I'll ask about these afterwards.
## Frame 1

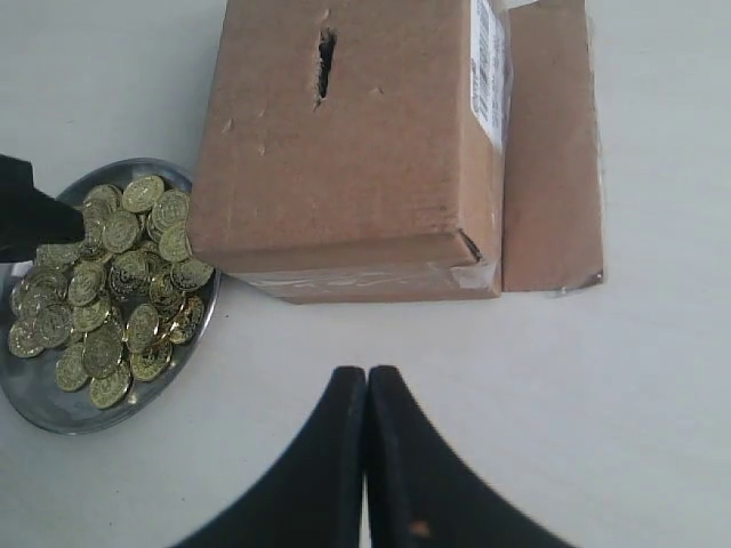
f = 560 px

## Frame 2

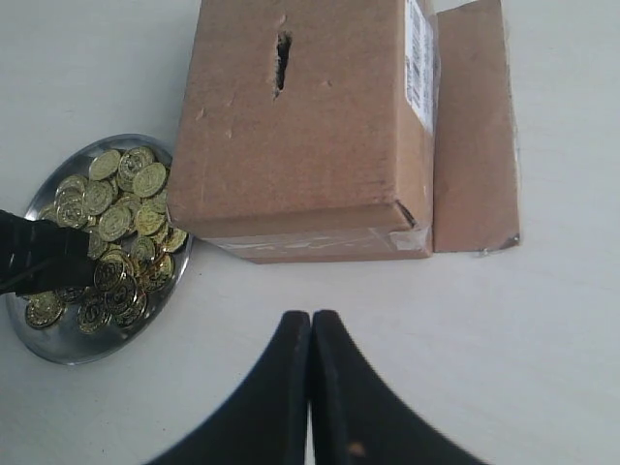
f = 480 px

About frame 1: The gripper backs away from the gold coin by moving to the right.
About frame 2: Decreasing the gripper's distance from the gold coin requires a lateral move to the left.
